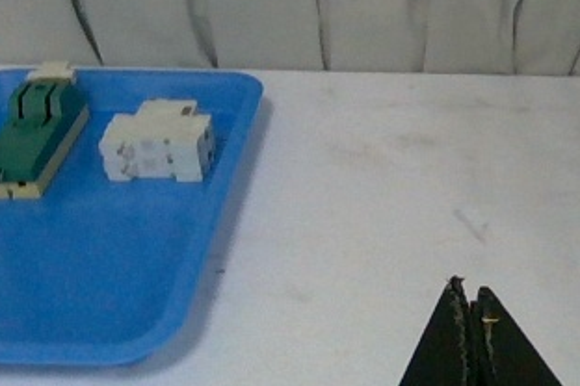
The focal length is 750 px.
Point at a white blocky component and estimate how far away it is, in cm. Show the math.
Location: (158, 143)
Endpoints: (101, 141), (212, 141)
Apparent size = 212 - 101 = 111 px
Physical size ≈ 8.1 cm
Depth = focal length · physical size / apparent size = 750 · 8.1 / 111 = 54.7 cm
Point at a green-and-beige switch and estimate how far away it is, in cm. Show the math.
Location: (32, 136)
Endpoints: (4, 122), (67, 154)
Apparent size = √((67 - 4)² + (154 - 122)²) = 71 px
Physical size ≈ 5.4 cm
Depth = focal length · physical size / apparent size = 750 · 5.4 / 71 = 57.0 cm
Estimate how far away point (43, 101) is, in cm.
59.0
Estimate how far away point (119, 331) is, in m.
0.44
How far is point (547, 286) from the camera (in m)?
0.48
